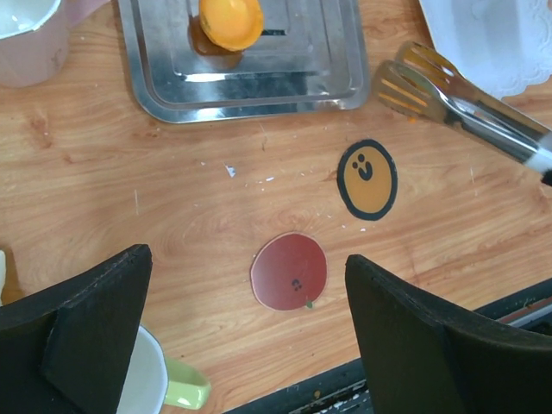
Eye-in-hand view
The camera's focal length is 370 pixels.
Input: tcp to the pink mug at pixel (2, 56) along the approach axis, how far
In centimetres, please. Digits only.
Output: 12.7
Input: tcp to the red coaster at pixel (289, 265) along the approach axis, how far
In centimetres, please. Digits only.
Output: 12.2
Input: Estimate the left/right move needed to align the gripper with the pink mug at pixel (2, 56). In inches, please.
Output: 5.9 to the left
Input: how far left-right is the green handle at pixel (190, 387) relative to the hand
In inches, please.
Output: 1.5 to the left
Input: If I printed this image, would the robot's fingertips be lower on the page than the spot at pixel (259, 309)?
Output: Nope.
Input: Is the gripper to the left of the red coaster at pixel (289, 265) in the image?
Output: Yep.
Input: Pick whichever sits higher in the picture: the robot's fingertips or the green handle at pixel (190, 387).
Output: The robot's fingertips.
